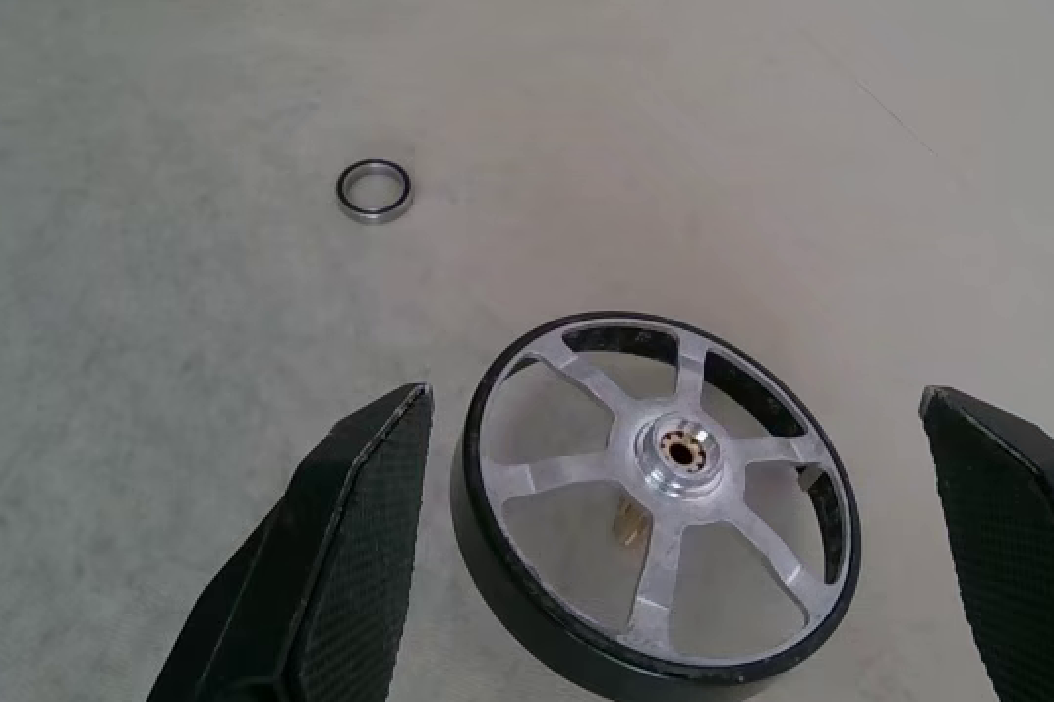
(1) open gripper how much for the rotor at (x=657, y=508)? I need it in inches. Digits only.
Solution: 2.5
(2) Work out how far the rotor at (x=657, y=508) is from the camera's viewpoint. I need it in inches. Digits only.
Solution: 4.8
